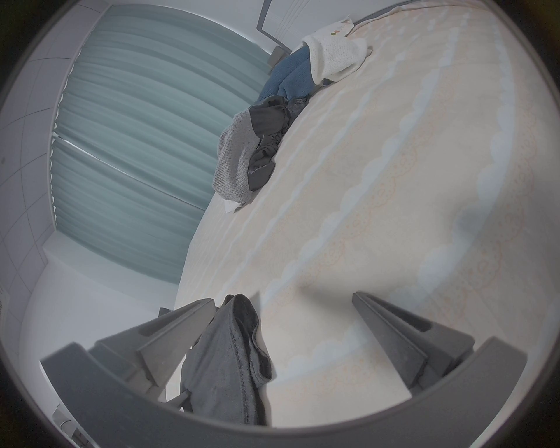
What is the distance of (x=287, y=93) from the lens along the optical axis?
0.285 meters

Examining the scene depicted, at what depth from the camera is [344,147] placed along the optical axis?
142mm

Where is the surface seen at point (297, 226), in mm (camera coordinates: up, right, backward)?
(-3, 19, -158)

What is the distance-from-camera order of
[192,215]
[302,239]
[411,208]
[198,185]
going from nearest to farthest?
[411,208] → [302,239] → [198,185] → [192,215]

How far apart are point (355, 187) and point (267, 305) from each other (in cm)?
13.9

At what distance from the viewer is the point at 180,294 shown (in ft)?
2.542

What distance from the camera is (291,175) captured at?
0.213 meters

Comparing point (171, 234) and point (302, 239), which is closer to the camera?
point (302, 239)

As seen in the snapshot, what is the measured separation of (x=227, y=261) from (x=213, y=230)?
28.8cm

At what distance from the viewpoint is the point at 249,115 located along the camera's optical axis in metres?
0.280

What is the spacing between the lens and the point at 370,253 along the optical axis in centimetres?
8.7

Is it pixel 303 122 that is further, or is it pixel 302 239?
pixel 303 122

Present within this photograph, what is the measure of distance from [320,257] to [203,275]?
16.58 inches

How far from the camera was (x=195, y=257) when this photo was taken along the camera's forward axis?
0.718m

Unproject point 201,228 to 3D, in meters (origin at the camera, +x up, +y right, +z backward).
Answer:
(-0.029, -0.521, -0.949)

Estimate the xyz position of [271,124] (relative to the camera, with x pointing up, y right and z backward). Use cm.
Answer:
(22.1, -1.7, -29.9)

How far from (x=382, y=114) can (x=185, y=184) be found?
1.731 metres

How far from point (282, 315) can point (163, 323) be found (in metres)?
0.099

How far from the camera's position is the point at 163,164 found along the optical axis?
1227 mm

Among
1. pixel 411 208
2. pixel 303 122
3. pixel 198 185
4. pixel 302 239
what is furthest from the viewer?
pixel 198 185

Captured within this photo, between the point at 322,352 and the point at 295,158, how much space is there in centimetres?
23.8

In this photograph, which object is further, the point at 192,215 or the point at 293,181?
the point at 192,215

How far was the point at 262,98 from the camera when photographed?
12.33 inches
